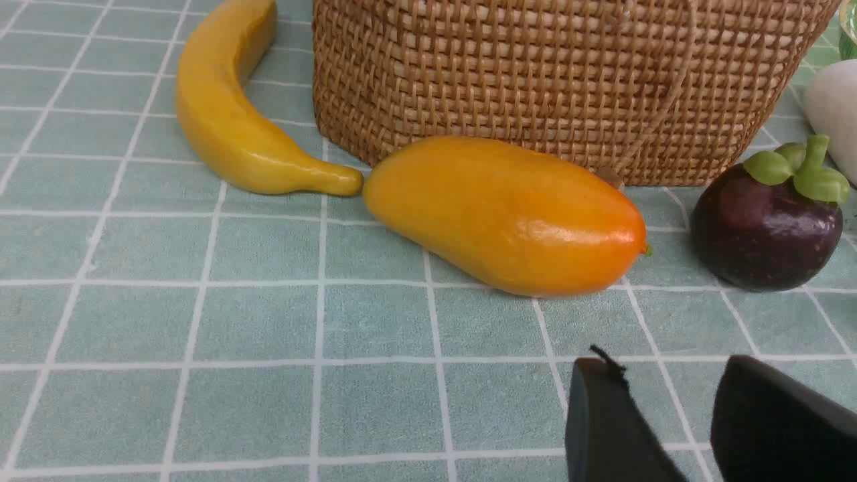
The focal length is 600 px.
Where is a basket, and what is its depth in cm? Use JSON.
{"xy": [535, 80], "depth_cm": 26.9}
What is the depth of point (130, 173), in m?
0.300
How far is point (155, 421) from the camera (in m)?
0.209
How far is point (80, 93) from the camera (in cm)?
34.2
